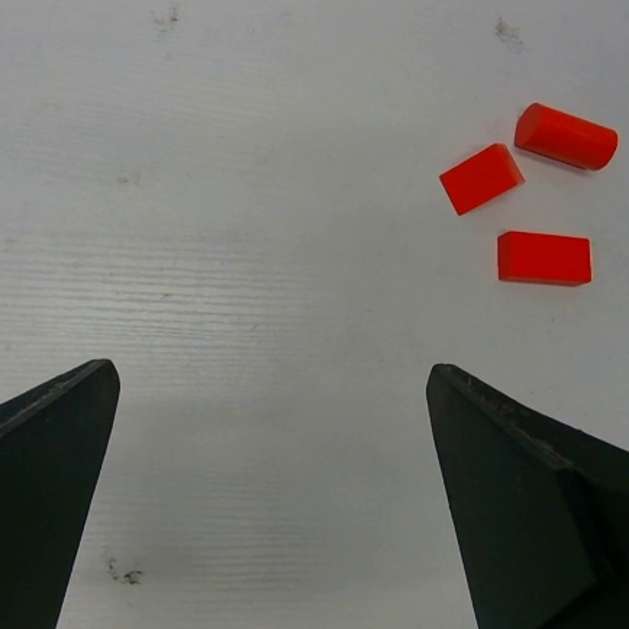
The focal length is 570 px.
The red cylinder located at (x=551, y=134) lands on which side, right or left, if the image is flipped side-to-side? left
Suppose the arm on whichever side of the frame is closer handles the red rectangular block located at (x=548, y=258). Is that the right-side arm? yes
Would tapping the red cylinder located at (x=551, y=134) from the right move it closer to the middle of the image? yes
